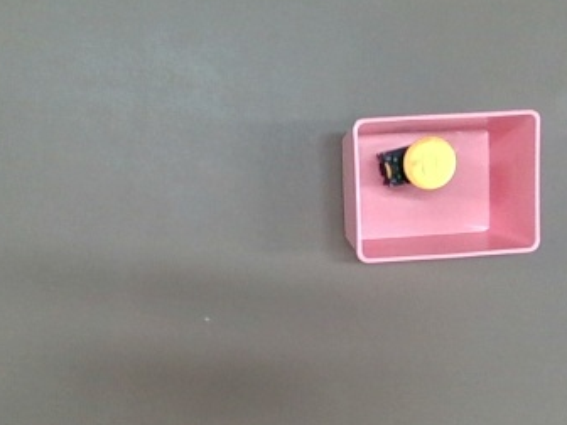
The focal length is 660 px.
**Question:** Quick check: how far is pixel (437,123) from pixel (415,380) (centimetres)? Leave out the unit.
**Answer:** 22.9

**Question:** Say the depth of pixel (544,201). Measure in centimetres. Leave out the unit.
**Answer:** 60.0

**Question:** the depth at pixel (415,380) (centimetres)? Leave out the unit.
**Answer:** 59.4

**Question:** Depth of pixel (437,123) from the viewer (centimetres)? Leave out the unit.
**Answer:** 53.7

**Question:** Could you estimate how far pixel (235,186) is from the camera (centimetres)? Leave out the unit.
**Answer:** 56.0

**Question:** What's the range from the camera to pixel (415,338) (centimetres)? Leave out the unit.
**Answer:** 59.1

